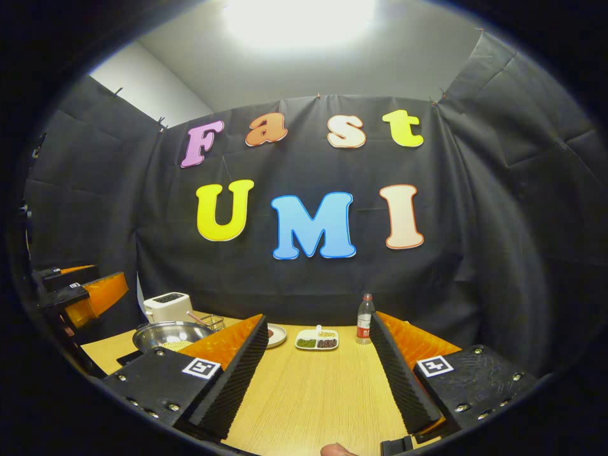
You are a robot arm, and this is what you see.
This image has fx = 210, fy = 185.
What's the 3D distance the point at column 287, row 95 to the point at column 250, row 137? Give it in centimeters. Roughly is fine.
180
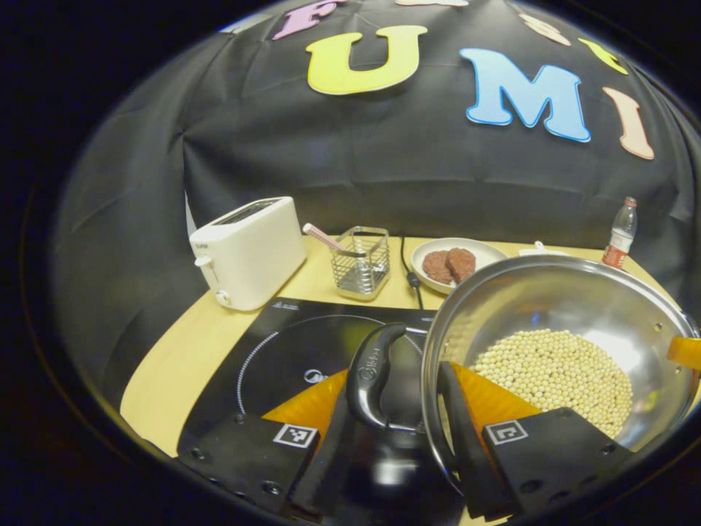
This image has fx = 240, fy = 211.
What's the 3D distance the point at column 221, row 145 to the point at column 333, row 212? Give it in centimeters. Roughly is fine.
49
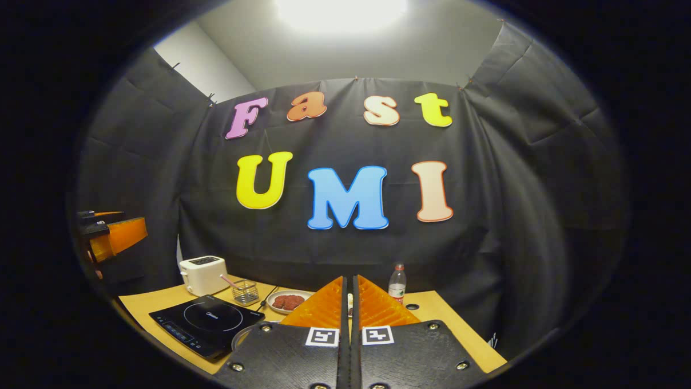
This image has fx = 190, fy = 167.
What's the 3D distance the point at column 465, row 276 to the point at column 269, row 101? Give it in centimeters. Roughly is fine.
158
